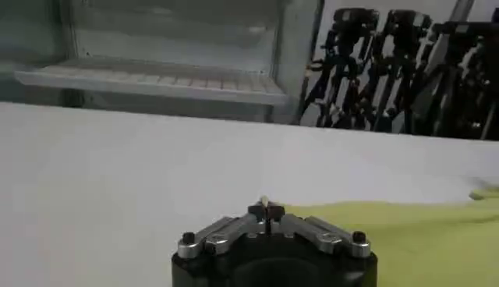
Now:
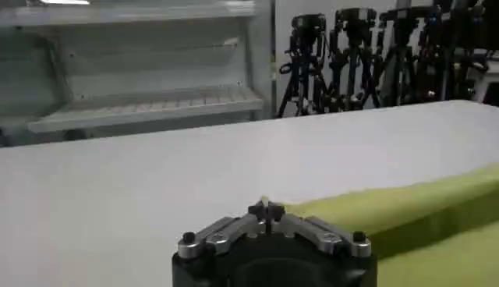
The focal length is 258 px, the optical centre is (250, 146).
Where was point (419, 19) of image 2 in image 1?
[480, 38]
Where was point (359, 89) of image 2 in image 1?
[391, 103]
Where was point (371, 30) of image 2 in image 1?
[420, 40]
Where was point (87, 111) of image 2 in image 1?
[88, 71]
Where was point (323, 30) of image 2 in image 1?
[373, 29]
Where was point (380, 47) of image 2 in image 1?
[424, 61]
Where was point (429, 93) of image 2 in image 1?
[473, 124]
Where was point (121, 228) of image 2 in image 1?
out of view
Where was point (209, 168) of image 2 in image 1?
[219, 185]
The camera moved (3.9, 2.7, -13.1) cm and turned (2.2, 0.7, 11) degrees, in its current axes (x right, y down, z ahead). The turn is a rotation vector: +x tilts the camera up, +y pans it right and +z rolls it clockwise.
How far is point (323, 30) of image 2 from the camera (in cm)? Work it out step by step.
Same point in image 1: (373, 29)
Lens distortion: small
Without the rotation = (373, 29) rotated by (-2.2, -0.7, -11) degrees = (344, 21)
Disparity in x = 344 − 323 = 21 px
Pixels from centre = 344 − 250 = 94 px
Depth = (focal length × move right − pixels from centre × move ahead) ÷ disparity = (258 × 3.9 − 94 × (-13.1)) ÷ 21 = (1006.2 − (-1231.4)) ÷ 21 = 2237.6 ÷ 21 = 106.6 cm
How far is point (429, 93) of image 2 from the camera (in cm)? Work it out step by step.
Same point in image 1: (473, 124)
Lens distortion: small
Without the rotation = (473, 124) rotated by (-2.2, -0.7, -11) degrees = (459, 93)
Disparity in x = 459 − 429 = 30 px
Pixels from centre = 459 − 250 = 209 px
Depth = (focal length × move right − pixels from centre × move ahead) ÷ disparity = (258 × 3.9 − 209 × (-13.1)) ÷ 30 = (1006.2 − (-2737.9)) ÷ 30 = 3744.1 ÷ 30 = 124.8 cm
